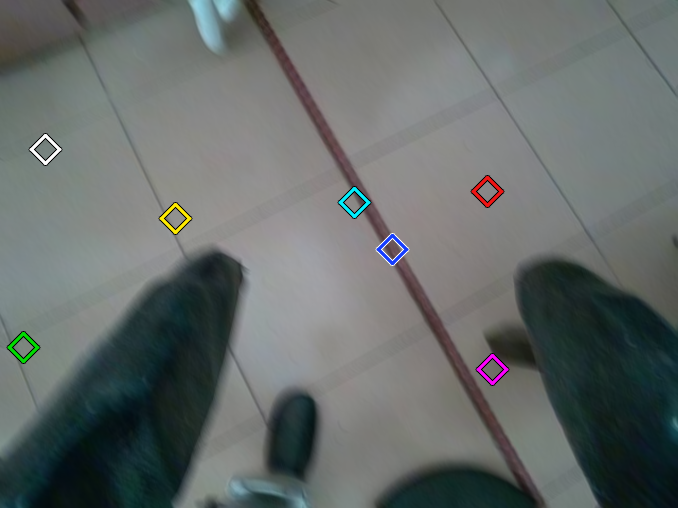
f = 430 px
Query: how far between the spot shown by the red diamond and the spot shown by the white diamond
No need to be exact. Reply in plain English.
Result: Close to 782 millimeters.
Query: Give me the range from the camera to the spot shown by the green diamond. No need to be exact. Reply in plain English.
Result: 670 millimeters or so.
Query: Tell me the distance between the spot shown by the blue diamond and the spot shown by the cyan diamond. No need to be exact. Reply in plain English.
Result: 105 millimeters
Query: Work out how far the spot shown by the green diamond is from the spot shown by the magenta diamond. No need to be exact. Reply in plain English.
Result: Around 755 millimeters.
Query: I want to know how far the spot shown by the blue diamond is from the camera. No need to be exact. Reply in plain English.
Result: 720 millimeters, roughly.
